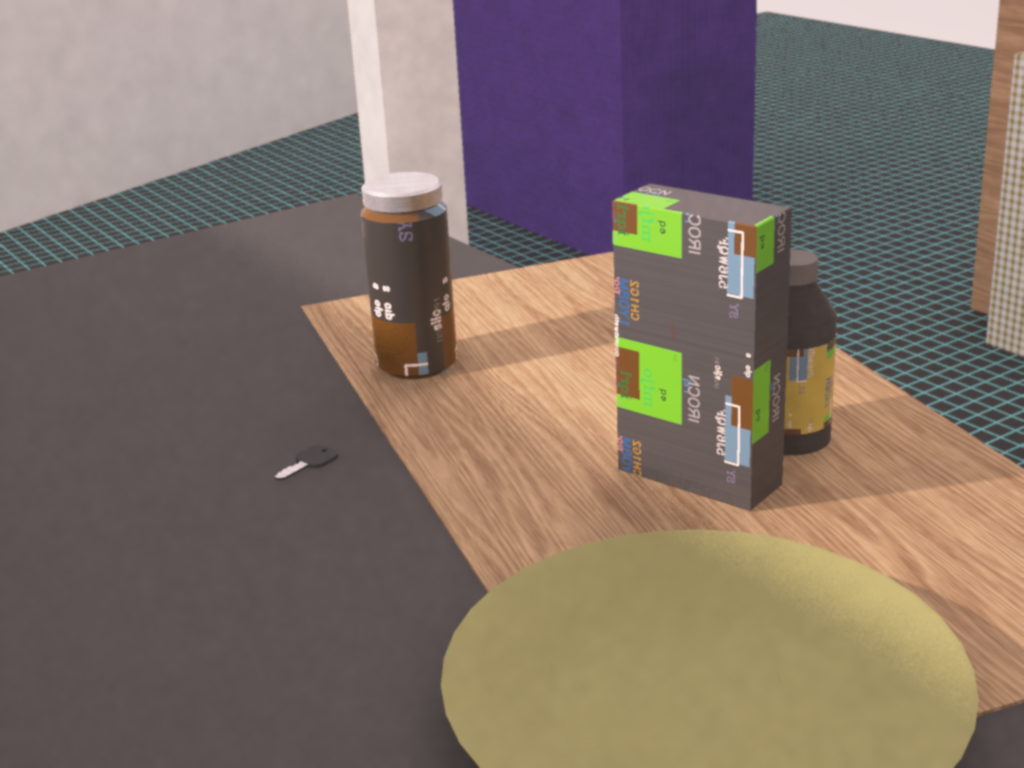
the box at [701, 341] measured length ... 182 mm.
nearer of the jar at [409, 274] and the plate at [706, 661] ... The plate.
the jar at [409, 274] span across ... 60 mm.
